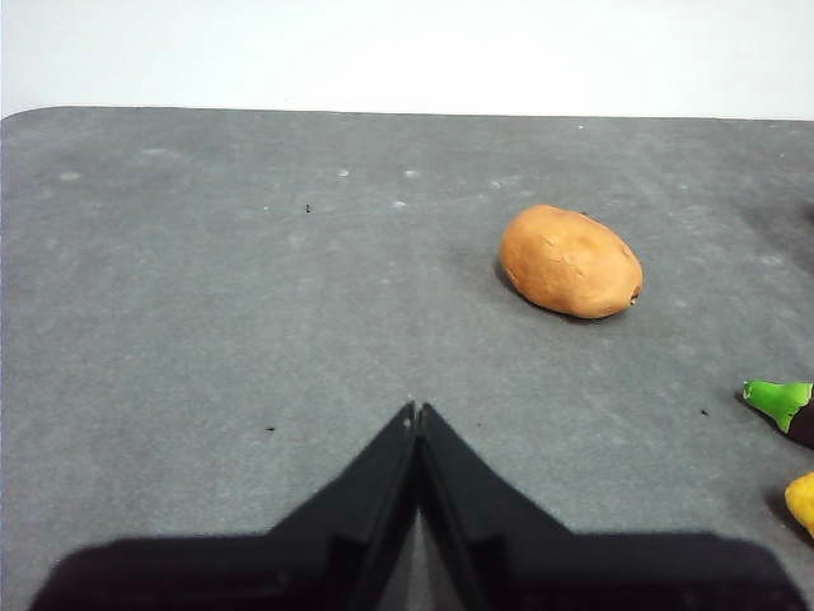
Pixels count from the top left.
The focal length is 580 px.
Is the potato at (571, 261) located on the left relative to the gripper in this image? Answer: nope
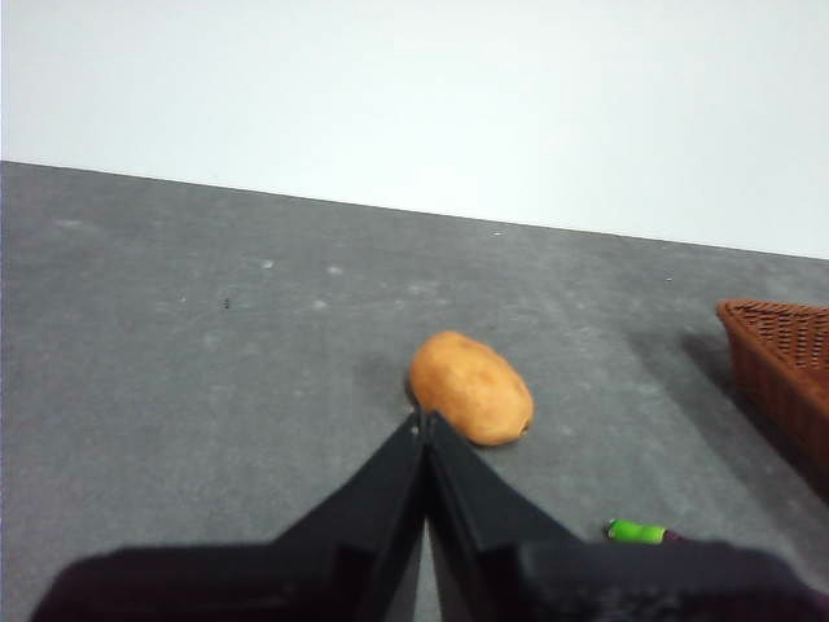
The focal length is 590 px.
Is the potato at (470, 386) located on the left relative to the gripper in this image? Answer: nope
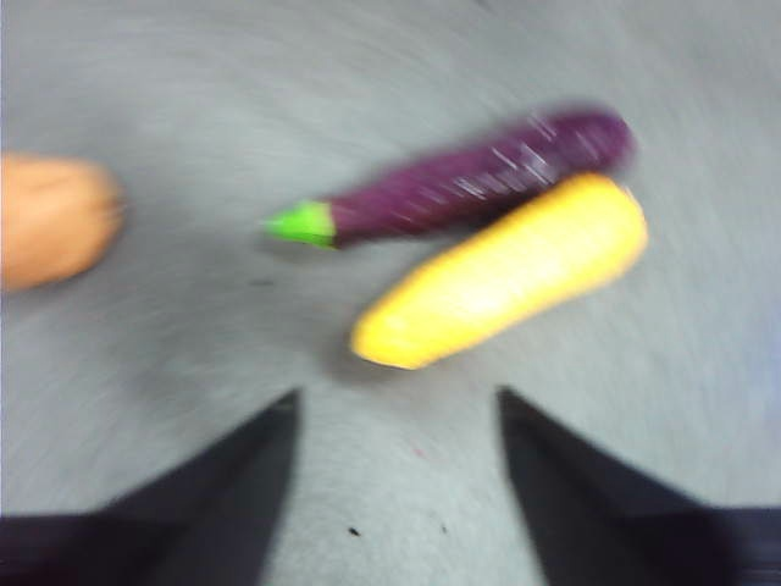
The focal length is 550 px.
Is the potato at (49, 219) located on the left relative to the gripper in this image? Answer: yep
